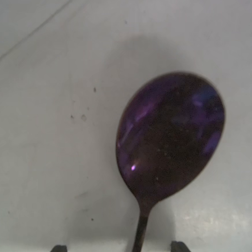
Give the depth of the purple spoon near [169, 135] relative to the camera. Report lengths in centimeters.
7.6
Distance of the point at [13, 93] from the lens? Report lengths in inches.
3.1
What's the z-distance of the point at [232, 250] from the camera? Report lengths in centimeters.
9.8
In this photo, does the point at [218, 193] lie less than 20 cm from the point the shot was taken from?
Yes.
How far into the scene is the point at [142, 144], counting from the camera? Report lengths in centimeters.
7.7
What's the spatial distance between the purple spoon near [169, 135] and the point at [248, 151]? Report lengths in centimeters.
3.9
